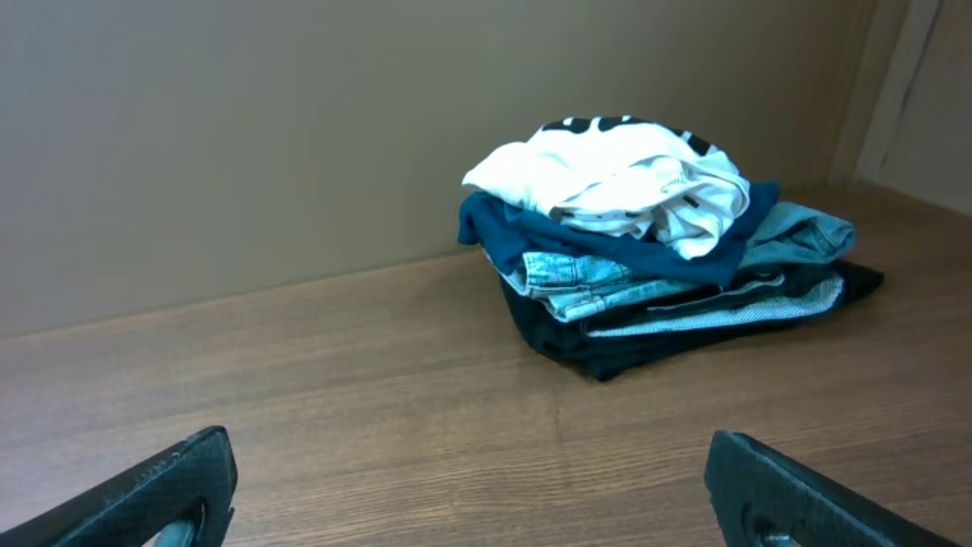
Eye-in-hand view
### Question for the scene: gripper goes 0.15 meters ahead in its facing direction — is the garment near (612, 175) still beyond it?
Yes.

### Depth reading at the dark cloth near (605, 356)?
Around 0.386 meters.

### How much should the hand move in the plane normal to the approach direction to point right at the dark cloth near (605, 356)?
0.095 meters right and 0.149 meters down.

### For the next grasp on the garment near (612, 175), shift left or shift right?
Right.

